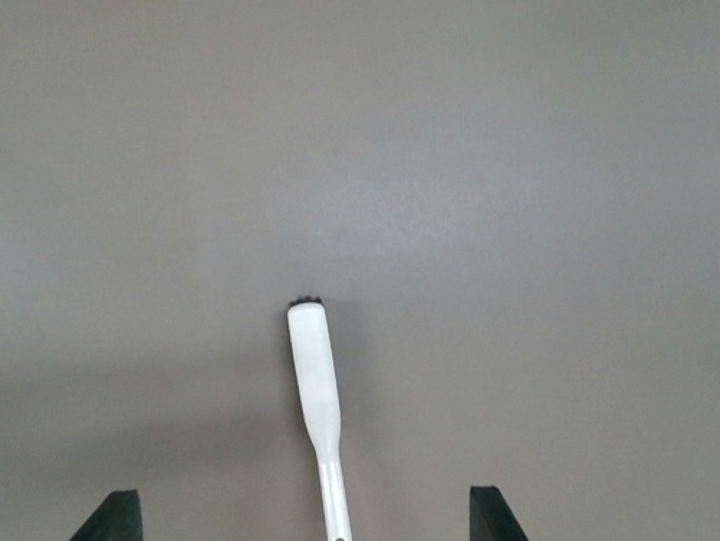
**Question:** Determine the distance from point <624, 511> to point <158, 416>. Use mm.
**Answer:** 541 mm

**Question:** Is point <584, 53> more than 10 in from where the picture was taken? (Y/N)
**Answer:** Y

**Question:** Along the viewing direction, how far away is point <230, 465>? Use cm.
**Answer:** 60.3 cm

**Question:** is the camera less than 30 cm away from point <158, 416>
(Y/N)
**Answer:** N

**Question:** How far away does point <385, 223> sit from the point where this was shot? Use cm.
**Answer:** 61.2 cm

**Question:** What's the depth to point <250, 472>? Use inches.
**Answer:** 23.8 in

